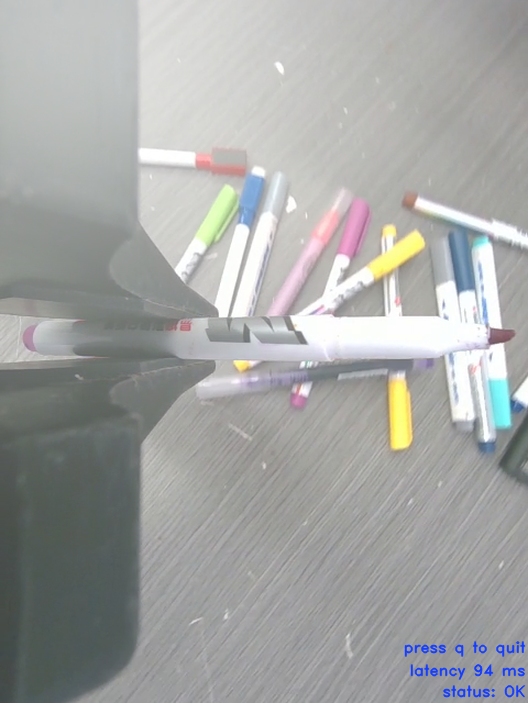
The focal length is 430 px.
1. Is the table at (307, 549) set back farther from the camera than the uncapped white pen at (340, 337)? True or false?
True
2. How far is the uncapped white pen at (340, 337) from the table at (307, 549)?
7.8 inches
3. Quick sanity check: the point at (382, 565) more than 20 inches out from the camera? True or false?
False
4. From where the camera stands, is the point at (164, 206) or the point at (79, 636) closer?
The point at (79, 636)
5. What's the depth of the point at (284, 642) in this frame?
9.7 inches
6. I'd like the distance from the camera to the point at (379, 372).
10.0 inches
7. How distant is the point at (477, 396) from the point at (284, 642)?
7.3 inches
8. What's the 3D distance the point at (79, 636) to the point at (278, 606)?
10.0 inches
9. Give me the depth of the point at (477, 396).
10.4 inches
